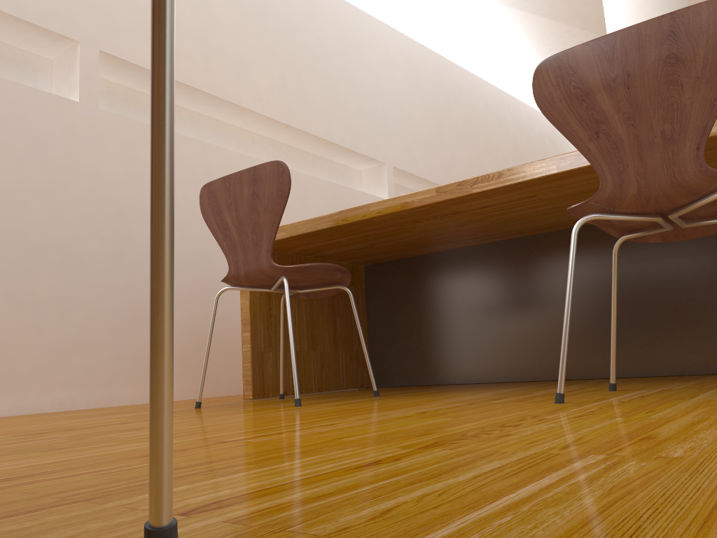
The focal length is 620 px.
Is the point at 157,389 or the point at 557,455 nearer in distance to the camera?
the point at 157,389

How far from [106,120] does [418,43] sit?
302cm

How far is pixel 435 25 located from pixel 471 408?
4.96 meters

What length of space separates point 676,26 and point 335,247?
4.95 feet

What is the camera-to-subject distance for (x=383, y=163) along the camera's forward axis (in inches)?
168

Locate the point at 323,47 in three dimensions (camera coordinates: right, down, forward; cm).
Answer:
(-22, -138, 388)

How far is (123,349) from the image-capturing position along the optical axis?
2489 millimetres

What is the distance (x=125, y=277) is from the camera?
8.34ft

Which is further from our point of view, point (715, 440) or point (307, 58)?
point (307, 58)

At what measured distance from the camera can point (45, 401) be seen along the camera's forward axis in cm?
221

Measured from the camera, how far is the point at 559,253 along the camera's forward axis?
2335 mm

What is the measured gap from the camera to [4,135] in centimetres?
223

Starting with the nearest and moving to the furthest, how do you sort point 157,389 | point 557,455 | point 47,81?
1. point 157,389
2. point 557,455
3. point 47,81

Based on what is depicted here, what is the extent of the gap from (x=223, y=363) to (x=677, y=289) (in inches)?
75.3

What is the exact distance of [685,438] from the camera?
618 mm

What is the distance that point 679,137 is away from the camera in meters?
1.12

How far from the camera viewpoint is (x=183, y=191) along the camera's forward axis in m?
2.84

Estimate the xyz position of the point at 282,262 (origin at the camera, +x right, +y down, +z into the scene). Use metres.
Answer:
(-0.30, -0.03, 2.45)

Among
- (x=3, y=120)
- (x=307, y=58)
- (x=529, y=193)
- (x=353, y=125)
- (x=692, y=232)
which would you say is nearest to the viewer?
(x=692, y=232)

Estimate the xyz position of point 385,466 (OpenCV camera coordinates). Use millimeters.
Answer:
(24, 177, 557)

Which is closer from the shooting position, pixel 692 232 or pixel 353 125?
pixel 692 232

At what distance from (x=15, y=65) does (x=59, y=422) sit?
166 centimetres

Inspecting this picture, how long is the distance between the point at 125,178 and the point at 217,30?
1034mm
